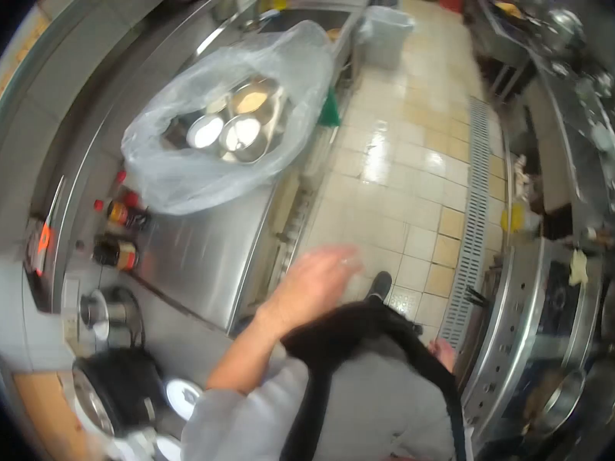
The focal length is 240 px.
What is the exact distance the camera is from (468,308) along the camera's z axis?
49.59 inches

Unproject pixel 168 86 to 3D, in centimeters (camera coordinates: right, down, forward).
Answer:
(-35.8, -35.5, 43.5)

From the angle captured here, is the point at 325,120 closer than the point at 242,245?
No

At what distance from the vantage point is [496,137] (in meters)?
1.372

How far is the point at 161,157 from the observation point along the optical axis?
1.689 ft

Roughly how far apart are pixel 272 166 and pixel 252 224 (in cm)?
26.7

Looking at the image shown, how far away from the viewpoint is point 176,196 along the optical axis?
22.56 inches

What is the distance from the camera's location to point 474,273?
4.324 feet

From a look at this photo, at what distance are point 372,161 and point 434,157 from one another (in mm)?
480

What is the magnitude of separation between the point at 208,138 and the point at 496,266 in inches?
72.89

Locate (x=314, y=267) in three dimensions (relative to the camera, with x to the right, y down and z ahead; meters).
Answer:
(0.010, 0.051, 0.323)

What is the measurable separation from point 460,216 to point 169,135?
1.707 metres

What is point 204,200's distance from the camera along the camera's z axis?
575 millimetres

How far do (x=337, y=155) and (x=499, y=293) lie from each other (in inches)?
51.77

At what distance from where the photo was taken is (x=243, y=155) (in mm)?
584

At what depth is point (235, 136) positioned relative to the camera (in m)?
0.581

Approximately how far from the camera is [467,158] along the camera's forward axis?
1.423 m

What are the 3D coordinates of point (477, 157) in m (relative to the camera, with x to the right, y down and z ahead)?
(1.320, -0.563, 1.422)

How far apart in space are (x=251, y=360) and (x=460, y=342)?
4.940 ft
